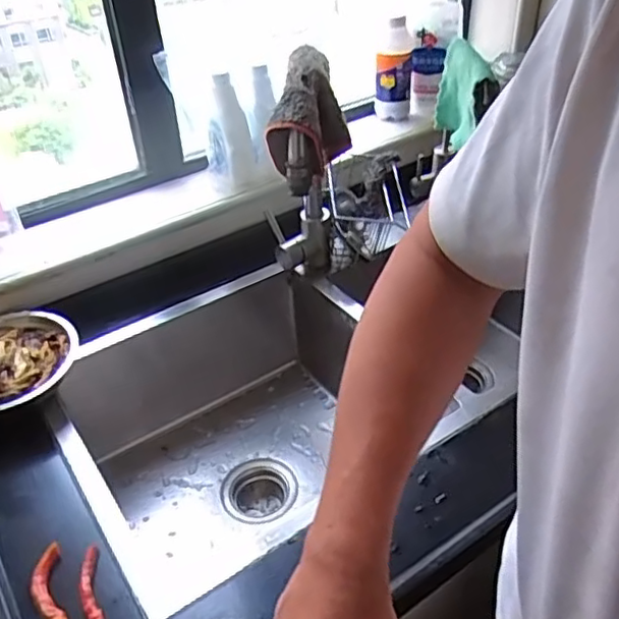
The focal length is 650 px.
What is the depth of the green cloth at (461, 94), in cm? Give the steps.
Edge pixels: (474, 48), (453, 150)
Physical size ≈ 14.4 cm
Size in pixels = √((474 - 453)² + (150 - 48)²) = 104 px
Depth = focal length × physical size / size in pixels = 650 × 14.4 / 104 = 90.0 cm
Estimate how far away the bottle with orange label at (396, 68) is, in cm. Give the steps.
Edge pixels: (396, 16), (390, 121)
Physical size ≈ 18.2 cm
Size in pixels = √((396 - 390)² + (121 - 16)²) = 105 px
Depth = focal length × physical size / size in pixels = 650 × 18.2 / 105 = 112.7 cm
